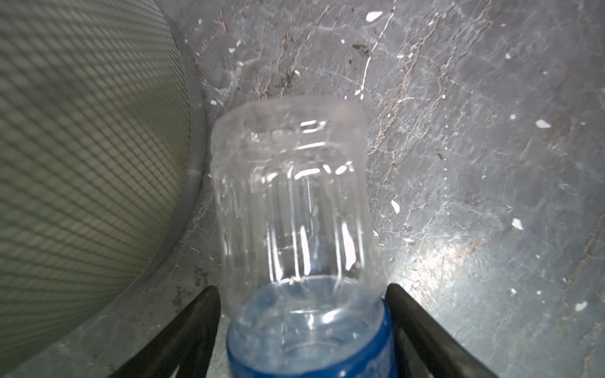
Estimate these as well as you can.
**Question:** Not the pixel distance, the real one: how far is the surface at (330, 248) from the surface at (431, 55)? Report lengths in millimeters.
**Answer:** I'd say 114 mm.

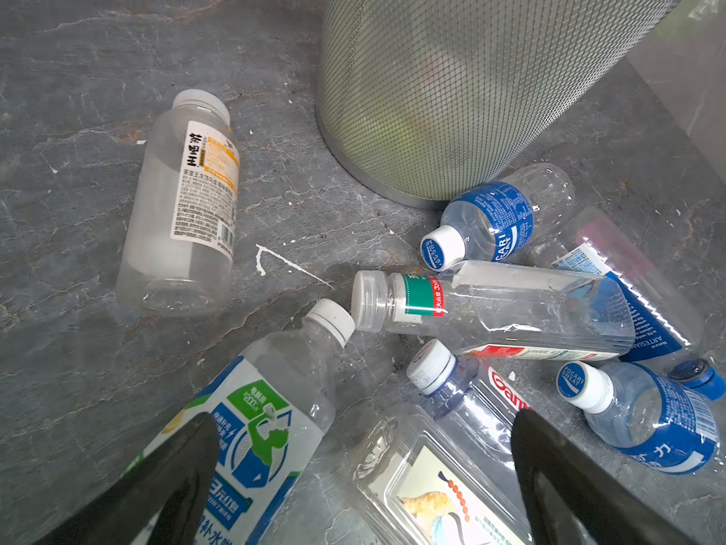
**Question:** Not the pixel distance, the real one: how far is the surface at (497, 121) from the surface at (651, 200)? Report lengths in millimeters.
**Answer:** I'd say 376 mm.

